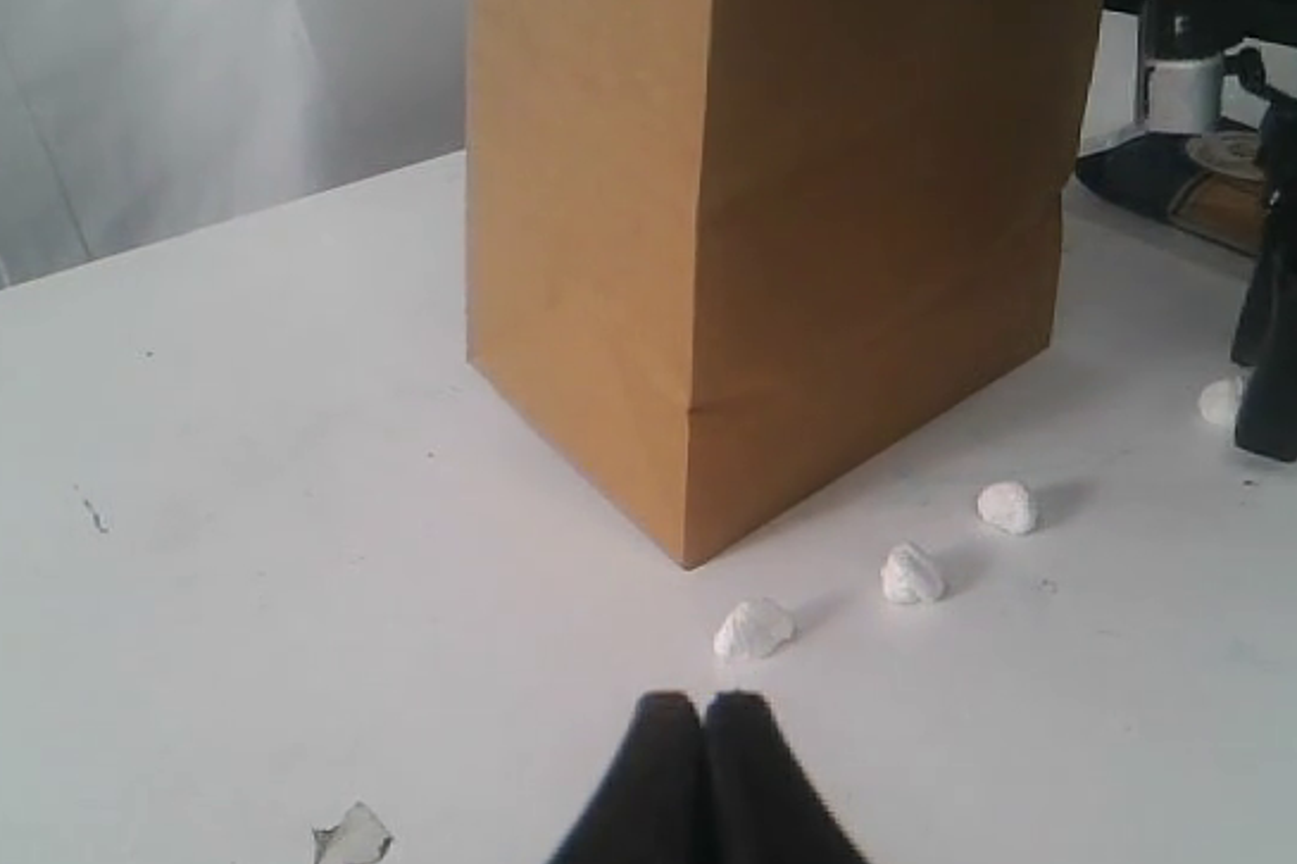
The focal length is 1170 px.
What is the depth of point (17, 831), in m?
0.33
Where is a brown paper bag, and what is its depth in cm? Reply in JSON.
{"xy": [769, 172], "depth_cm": 32.0}
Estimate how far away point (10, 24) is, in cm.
68.3
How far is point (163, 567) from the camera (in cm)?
42.7
